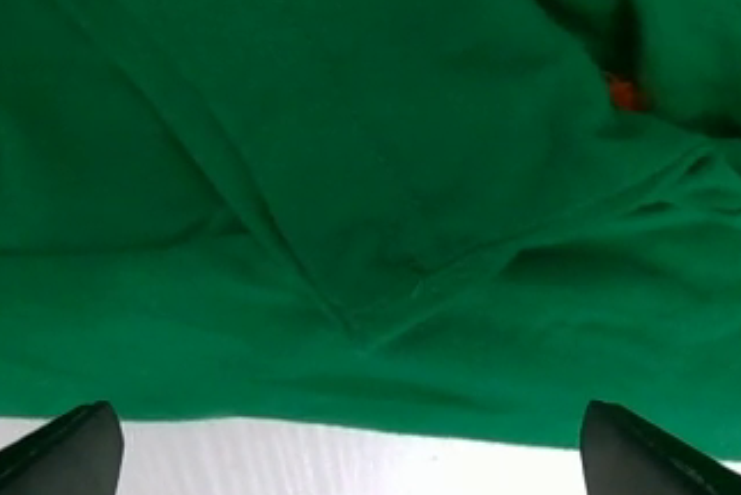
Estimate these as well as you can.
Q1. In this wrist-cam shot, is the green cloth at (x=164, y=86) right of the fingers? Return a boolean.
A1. false

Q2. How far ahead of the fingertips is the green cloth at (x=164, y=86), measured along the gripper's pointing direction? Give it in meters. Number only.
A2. 0.054

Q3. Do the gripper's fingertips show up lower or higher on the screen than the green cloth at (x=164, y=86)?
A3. lower

